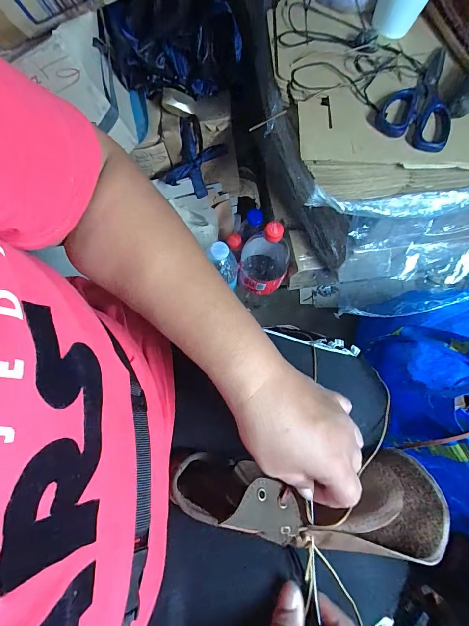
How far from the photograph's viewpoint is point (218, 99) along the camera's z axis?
1.673 feet

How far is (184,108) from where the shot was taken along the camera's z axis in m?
0.49

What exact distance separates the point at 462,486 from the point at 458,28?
1.924 ft

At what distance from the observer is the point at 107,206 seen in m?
0.22

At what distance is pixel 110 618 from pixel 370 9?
65.4cm

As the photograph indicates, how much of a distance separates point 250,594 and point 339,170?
1.391ft

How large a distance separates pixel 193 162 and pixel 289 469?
0.47 m

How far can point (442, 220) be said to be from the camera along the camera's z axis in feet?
1.41

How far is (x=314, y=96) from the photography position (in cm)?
39.3

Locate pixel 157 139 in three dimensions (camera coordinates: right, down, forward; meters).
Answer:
(-0.117, -0.264, 0.496)

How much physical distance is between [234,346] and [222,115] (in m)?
0.42

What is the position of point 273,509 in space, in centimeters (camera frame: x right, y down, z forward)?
(3.1, 15.9, 26.3)

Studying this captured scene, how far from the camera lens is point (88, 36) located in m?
0.37

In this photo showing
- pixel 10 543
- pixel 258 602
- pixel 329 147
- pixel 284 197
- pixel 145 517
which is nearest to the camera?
pixel 10 543

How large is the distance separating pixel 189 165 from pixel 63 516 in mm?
507

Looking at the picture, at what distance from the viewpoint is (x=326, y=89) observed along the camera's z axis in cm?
39.1

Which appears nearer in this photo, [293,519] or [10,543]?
[10,543]

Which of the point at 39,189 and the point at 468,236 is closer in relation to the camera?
the point at 39,189

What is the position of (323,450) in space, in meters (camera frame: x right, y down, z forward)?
(0.060, 0.092, 0.218)

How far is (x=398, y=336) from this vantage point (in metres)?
0.50

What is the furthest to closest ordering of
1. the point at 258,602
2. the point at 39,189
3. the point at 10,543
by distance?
the point at 258,602, the point at 39,189, the point at 10,543

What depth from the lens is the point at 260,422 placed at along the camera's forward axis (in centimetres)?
21.9

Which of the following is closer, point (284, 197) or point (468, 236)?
point (468, 236)
